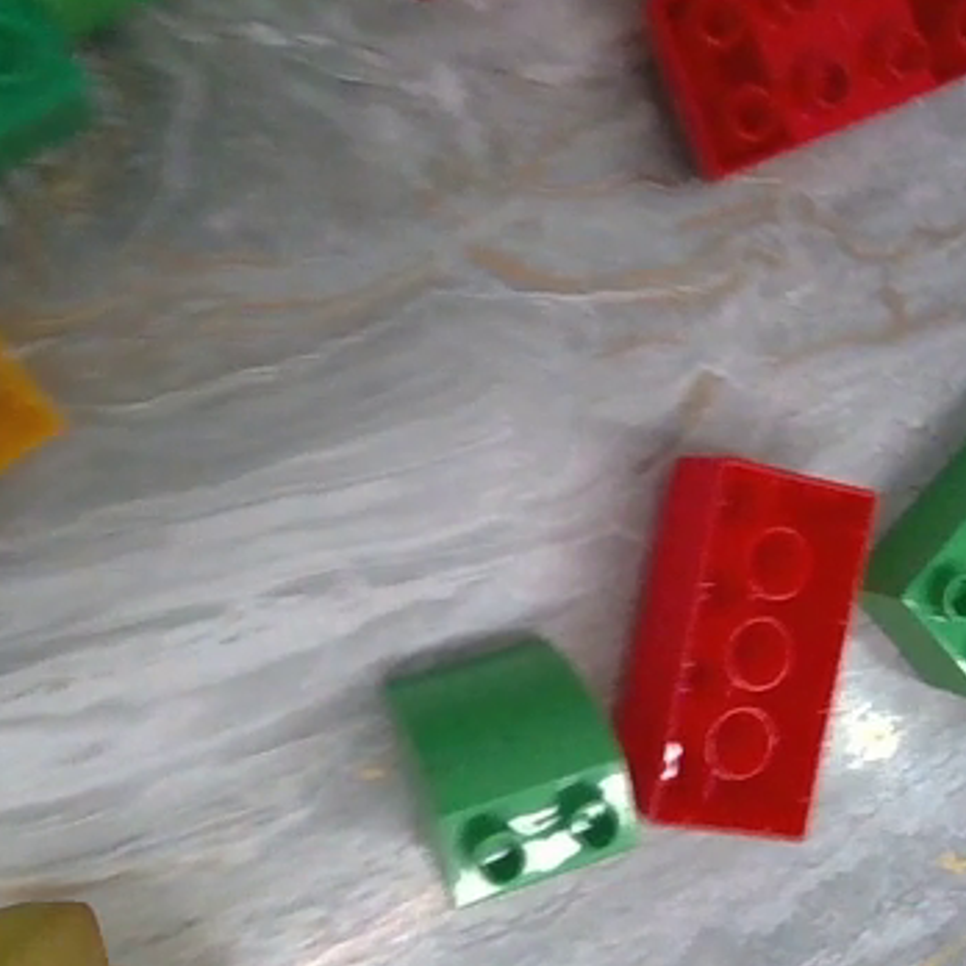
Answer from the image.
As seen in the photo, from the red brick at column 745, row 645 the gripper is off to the left.
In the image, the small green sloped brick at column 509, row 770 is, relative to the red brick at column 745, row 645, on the left.
